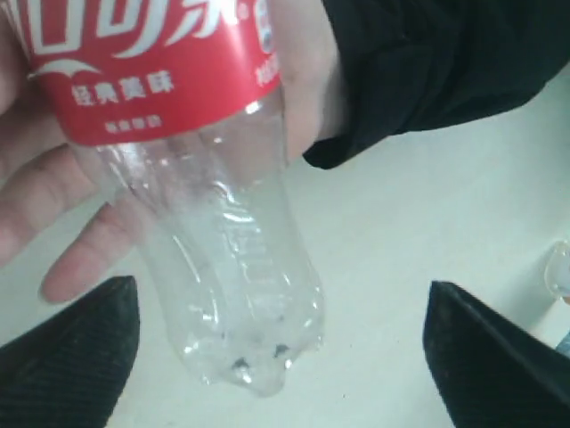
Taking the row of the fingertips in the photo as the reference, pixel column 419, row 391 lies below it.
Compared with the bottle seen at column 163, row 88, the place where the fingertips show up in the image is lower.
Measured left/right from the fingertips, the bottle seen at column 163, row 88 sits 27 millimeters to the left.
